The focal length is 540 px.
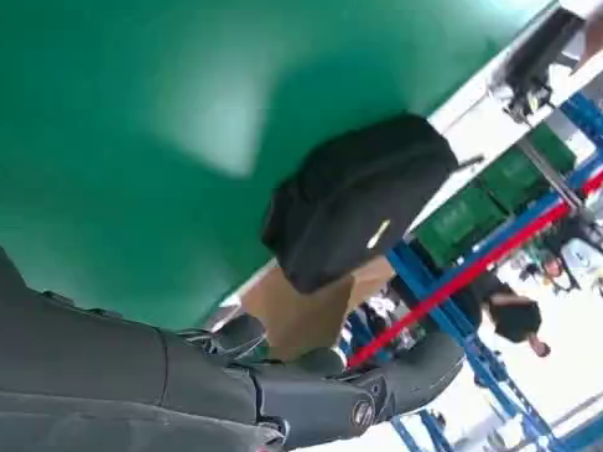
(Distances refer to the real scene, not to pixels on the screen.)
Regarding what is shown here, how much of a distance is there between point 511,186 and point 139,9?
2494 millimetres

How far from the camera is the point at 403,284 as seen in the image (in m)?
2.938

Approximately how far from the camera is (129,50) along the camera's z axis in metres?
0.384

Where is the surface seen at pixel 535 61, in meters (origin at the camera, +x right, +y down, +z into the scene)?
(0.355, -0.250, 0.792)

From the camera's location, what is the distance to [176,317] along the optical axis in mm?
876

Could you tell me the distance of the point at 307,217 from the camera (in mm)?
690

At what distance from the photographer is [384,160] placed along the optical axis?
66.1 centimetres

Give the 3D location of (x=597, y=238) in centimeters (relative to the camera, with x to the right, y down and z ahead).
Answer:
(229.2, 9.6, 400.6)

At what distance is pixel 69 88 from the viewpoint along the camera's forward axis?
0.381 m

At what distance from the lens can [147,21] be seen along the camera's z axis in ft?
1.225

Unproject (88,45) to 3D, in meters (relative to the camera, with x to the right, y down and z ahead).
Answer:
(-0.140, -0.119, 0.361)

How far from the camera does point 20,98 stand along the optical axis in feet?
1.196

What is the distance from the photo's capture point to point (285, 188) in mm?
703
